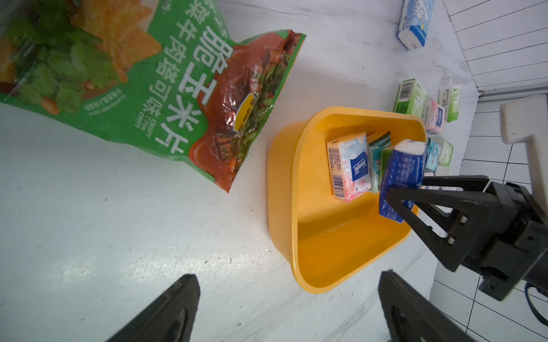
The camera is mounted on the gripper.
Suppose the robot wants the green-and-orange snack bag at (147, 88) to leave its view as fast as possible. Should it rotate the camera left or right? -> right
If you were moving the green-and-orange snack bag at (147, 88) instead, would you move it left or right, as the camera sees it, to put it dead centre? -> right
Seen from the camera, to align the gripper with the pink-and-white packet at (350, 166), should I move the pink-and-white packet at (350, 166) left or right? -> left
